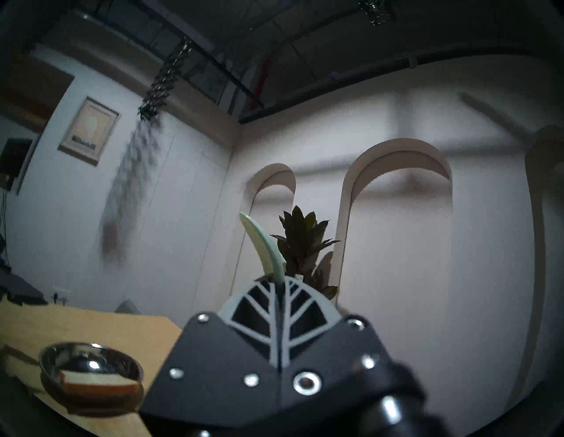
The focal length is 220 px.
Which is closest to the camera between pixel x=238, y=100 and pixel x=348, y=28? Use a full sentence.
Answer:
When pixel x=238, y=100 and pixel x=348, y=28 are compared by distance to the camera, the closer is pixel x=348, y=28.
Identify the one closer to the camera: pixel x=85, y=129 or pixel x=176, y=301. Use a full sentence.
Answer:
Between pixel x=85, y=129 and pixel x=176, y=301, the one that comes first in depth is pixel x=85, y=129.
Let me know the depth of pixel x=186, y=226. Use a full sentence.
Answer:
The distance from the camera to pixel x=186, y=226 comes out to 2.51 meters.
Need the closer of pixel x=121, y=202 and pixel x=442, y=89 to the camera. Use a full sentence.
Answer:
Weighing pixel x=121, y=202 against pixel x=442, y=89 for camera distance, the nearer is pixel x=442, y=89.
